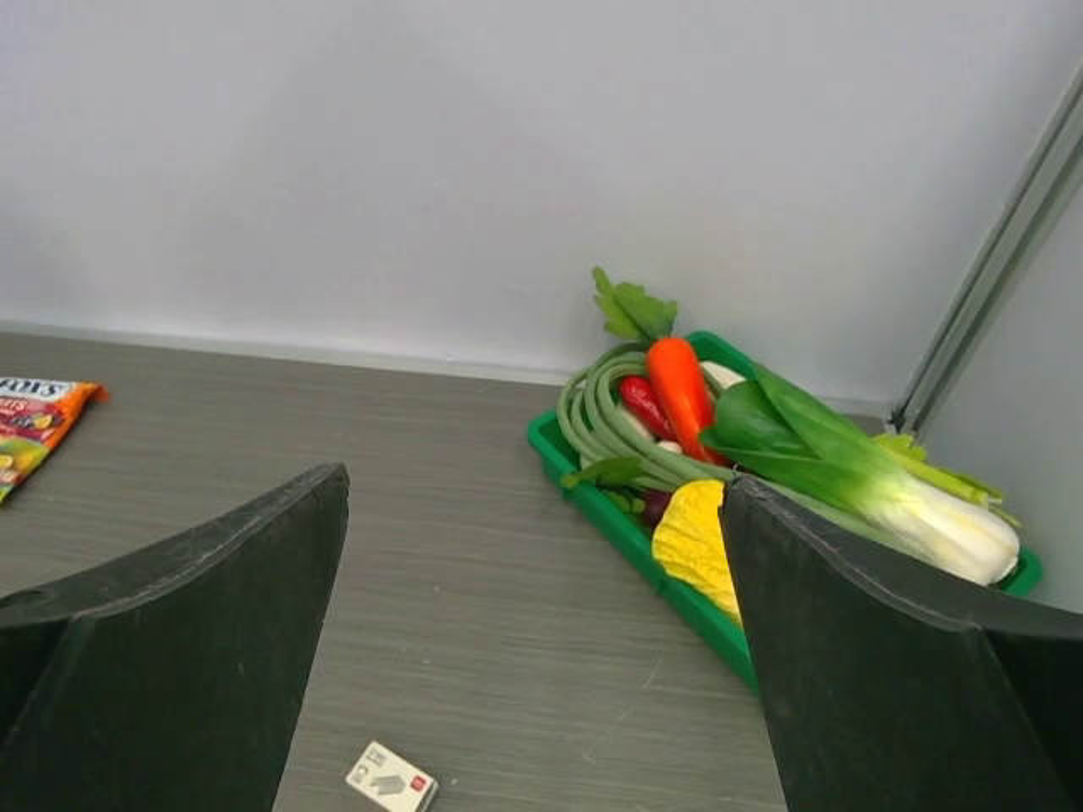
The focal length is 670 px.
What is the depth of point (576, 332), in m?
0.73
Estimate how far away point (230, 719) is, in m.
0.10
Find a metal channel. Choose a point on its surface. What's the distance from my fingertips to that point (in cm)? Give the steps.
Where the fingertips would meet: at (531, 485), depth ≈ 14.9 cm
Metal channel: at (1051, 178), depth ≈ 51.7 cm
Ahead = object depth − fingertip depth = 51.7 − 14.9 = 36.8 cm
Right of the fingertips ≈ 40.3 cm
Down from the fingertips ≈ -19.7 cm
Distance = √(ahead² + right² + down²) = √(36.8² + 40.3² + (-19.7)²) = 58.0 cm
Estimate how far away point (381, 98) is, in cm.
58.5
